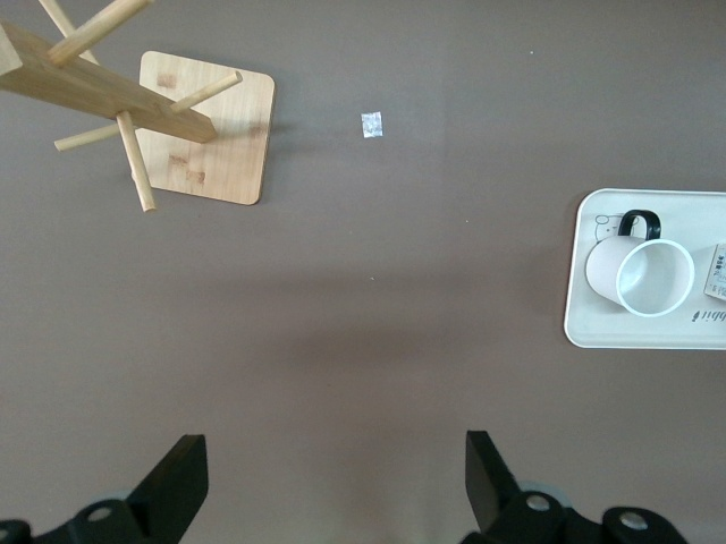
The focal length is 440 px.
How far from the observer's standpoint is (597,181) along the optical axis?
57.7 centimetres

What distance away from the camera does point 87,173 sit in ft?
1.833

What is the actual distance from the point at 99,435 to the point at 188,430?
130mm

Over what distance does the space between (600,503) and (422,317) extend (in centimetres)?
41.5

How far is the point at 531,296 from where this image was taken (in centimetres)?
60.5

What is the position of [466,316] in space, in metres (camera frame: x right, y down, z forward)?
(0.139, 0.055, 0.608)

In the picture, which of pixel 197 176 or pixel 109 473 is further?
pixel 109 473

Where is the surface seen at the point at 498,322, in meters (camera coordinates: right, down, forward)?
(0.184, 0.063, 0.611)

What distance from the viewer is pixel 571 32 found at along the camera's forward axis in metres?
0.538

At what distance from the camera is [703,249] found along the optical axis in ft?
1.966

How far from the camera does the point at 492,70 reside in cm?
54.5

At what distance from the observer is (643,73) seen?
550 mm

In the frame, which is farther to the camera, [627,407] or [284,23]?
[627,407]

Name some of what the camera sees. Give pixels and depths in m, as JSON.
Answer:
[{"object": "rabbit drawing", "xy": [608, 223], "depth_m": 0.587}]

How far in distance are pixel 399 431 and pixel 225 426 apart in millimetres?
253

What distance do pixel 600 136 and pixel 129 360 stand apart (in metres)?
0.702

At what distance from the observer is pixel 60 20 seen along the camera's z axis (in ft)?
0.997
